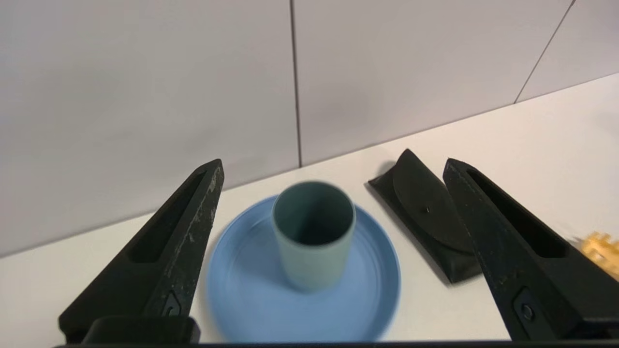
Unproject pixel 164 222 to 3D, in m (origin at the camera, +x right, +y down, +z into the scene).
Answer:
(-0.041, 0.013, 0.089)

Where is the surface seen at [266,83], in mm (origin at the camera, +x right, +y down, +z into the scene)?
(-47, -101, 343)

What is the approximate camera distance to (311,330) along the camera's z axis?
307 mm

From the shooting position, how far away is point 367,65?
0.375 metres

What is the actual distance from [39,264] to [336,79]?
42.0 cm

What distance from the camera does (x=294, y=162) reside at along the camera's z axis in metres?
0.447

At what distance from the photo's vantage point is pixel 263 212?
1.281 ft

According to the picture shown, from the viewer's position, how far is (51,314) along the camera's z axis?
0.330 meters

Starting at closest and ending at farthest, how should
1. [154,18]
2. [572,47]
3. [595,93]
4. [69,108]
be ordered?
[154,18], [69,108], [572,47], [595,93]

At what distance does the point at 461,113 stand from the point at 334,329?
0.397 metres

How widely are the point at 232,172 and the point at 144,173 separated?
105 mm

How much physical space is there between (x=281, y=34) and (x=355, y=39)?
0.086 m

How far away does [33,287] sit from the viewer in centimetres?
35.1

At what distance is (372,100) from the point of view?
0.418 m

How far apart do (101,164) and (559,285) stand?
15.56 inches

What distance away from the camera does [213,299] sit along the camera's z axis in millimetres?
311

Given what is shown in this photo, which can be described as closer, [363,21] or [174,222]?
[174,222]

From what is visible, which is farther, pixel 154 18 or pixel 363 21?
pixel 363 21

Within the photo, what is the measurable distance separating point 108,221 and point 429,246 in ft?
1.309

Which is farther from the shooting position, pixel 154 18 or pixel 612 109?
pixel 612 109

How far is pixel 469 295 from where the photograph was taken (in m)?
0.327

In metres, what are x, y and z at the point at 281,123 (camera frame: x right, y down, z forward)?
(-0.034, -0.066, 0.389)

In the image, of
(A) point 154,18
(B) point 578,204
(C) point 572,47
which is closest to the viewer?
(A) point 154,18
